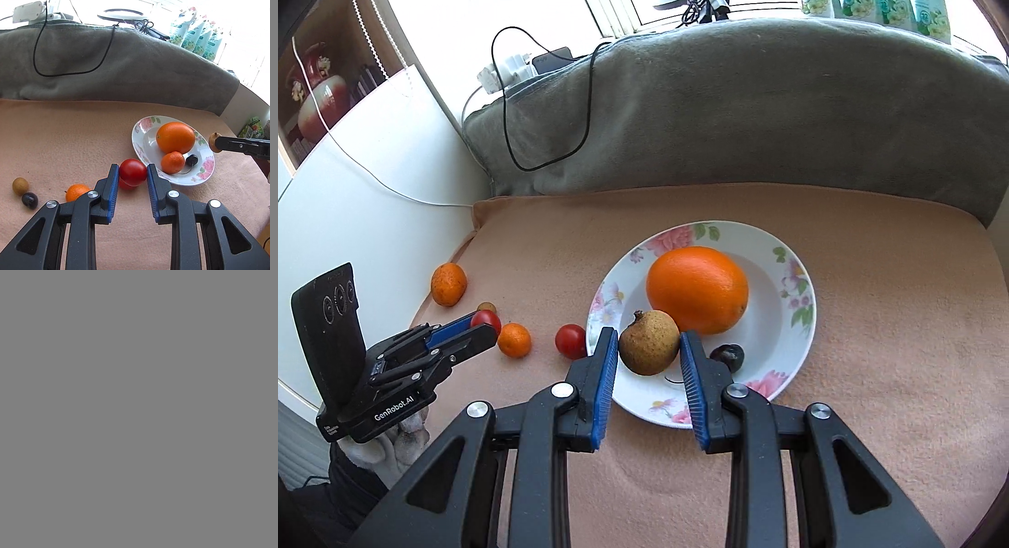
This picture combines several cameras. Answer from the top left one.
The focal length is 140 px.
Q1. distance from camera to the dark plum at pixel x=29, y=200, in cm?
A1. 12.4 centimetres

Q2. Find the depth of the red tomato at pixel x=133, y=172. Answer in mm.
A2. 111 millimetres

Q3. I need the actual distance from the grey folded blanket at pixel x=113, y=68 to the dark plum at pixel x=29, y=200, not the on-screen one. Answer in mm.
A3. 283 millimetres

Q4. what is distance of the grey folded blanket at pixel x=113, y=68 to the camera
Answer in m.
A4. 0.270 metres

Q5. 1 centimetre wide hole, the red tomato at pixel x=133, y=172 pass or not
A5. no

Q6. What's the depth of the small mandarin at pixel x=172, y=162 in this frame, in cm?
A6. 21.1 centimetres

